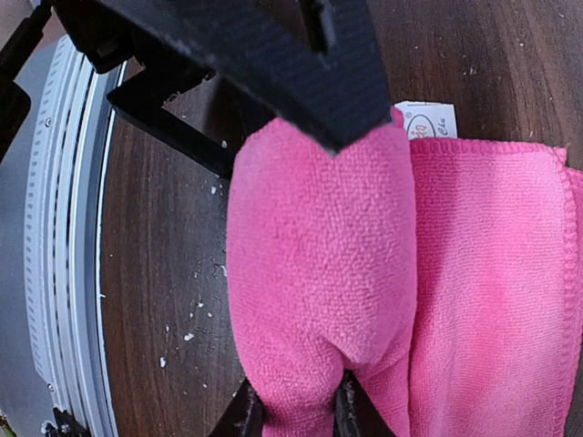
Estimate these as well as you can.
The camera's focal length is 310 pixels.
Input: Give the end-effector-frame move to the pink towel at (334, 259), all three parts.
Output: 7 mm right, 52 mm up, 6 mm back.
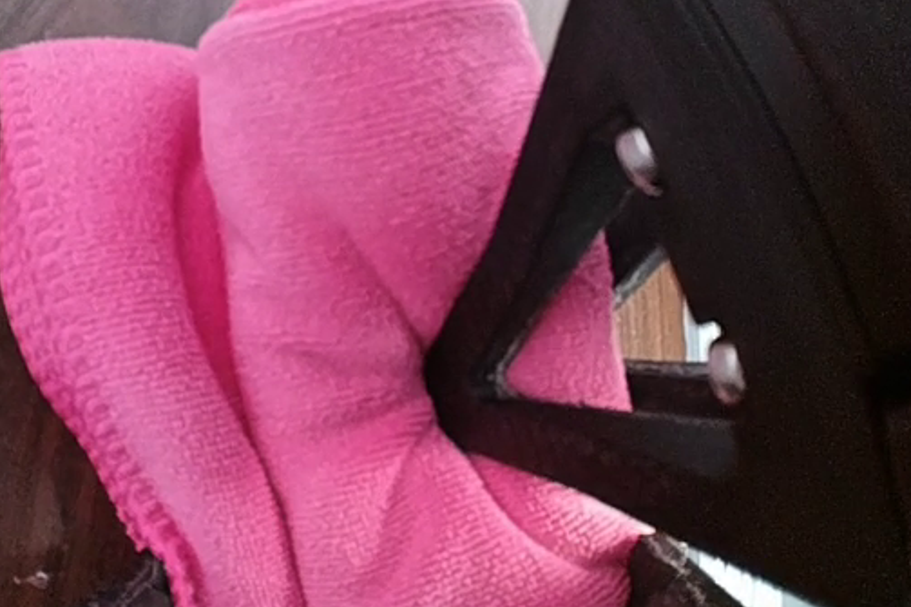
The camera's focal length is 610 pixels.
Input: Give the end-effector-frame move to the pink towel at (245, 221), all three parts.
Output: 23 mm left, 57 mm up, 15 mm forward.
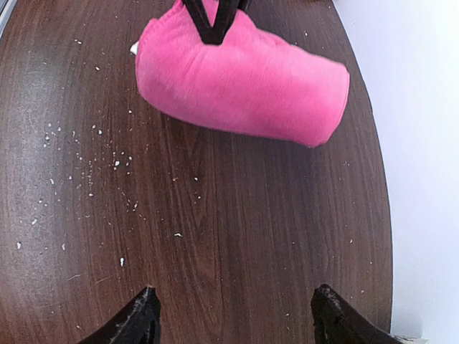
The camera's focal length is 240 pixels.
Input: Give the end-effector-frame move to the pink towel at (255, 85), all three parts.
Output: 12 mm right, 77 mm up, 93 mm forward.
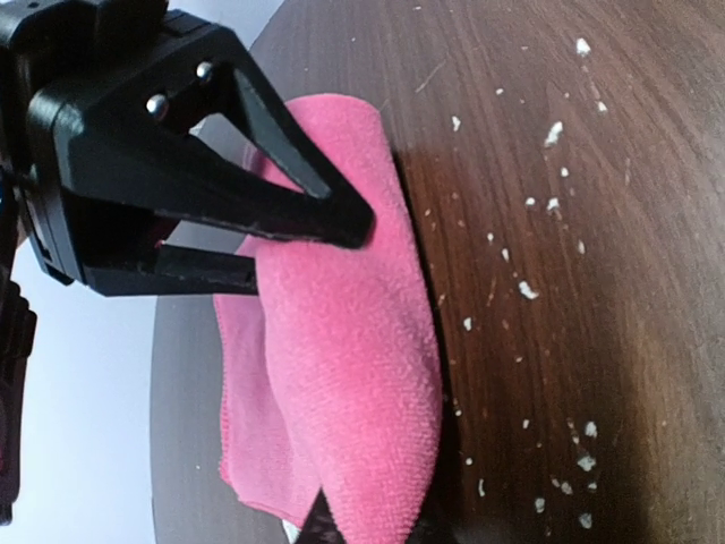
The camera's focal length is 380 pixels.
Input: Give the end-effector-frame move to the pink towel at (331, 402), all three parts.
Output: 9 mm left, 35 mm up, 6 mm back.
